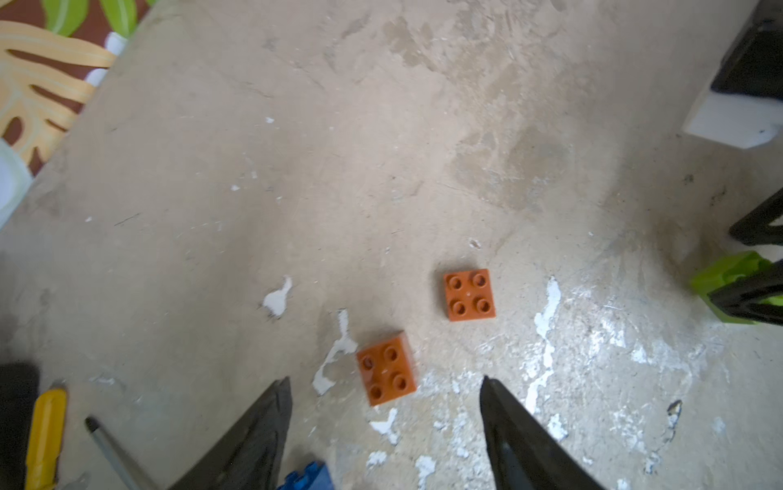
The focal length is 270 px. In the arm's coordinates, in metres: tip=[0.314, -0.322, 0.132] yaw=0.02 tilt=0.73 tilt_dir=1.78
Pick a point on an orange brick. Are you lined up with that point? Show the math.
Orange brick: pixel (386, 368)
Where the gripper would land, going straight down: (410, 359)
Gap right in the image ≈ -0.015 m
Gap up in the image ≈ -0.005 m
Image right, in the arm's axes = (cos(yaw), sin(yaw)) = (cos(0.02), sin(0.02)) = (1.000, 0.020)
Image up, in the arm's axes = (-sin(yaw), cos(yaw)) = (-0.020, 1.000)
Move = gap right × image right + gap up × image up = -0.015 × (1.000, 0.020) + (-0.005) × (-0.020, 1.000) = (-0.015, -0.005) m
Goal = tip + move = (0.314, -0.322) + (-0.015, -0.005) = (0.299, -0.327) m
Distance to move = √((-0.015)² + (-0.005)²) = 0.016 m
Lined up (within 0.02 m)? 0.016 < 0.02, so yes
